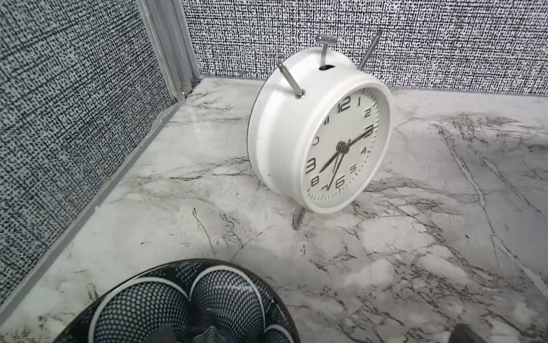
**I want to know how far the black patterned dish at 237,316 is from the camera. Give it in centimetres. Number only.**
14.4

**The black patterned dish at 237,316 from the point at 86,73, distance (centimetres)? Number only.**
32.6

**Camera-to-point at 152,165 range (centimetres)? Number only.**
30.8

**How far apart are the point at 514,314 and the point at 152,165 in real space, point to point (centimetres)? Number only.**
33.5

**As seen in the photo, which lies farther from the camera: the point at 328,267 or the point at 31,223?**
point at 31,223

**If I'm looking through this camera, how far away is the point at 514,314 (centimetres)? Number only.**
16.2

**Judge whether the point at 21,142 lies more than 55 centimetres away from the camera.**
no

